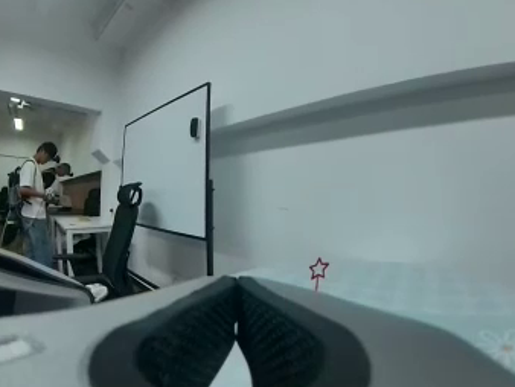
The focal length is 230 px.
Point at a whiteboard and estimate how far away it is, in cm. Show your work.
Location: (163, 157)
Edge pixels: (164, 230), (166, 103)
Size in pixels = √((166 − 164)² + (230 − 103)²) = 127 px
Real size ≈ 87.5 cm
Depth = focal length × real size ÷ size in pixels = 230 × 87.5 ÷ 127 = 158.5 cm
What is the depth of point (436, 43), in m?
0.67
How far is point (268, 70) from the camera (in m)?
1.21
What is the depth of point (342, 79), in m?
0.93
